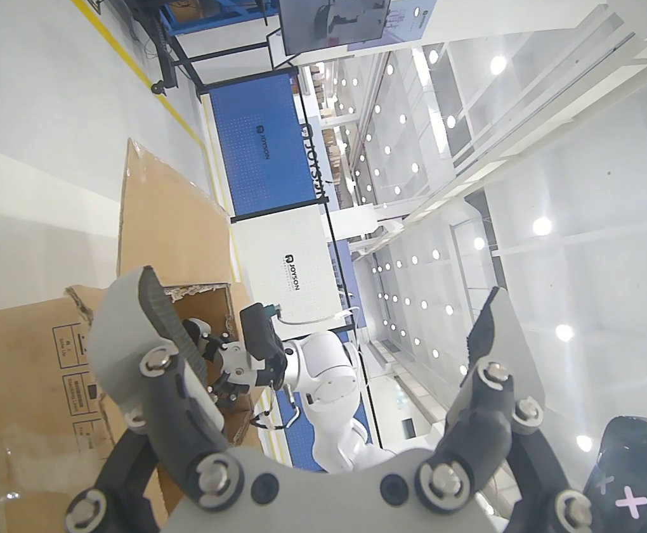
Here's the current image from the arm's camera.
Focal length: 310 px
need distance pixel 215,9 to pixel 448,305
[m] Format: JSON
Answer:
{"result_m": 6.136}
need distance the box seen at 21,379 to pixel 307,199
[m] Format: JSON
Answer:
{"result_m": 3.115}
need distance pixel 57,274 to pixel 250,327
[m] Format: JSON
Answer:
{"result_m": 0.242}
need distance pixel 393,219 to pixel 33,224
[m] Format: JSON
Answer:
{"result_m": 6.670}
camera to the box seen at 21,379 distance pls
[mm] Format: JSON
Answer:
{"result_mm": 235}
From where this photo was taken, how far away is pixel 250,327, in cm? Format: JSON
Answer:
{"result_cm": 37.5}
